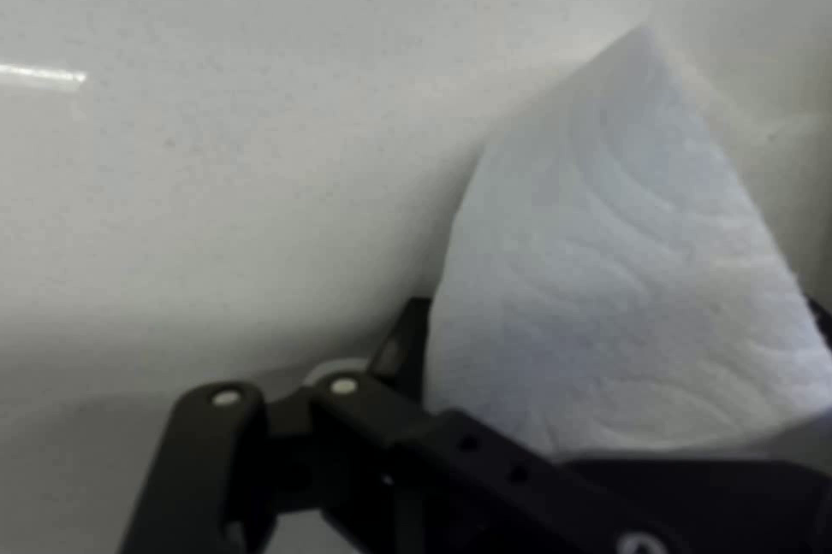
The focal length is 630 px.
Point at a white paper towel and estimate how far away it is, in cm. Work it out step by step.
Location: (626, 335)
Edge pixels: (427, 389), (756, 211)
Apparent size = sqrt((756 - 427)**2 + (389 - 211)**2) = 374 px
Real size ~ 7.5 cm
Distance = focal length * real size / apparent size = 630 * 7.5 / 374 = 12.6 cm
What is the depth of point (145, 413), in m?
0.135
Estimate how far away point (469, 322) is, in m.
0.130
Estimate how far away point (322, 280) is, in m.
0.140
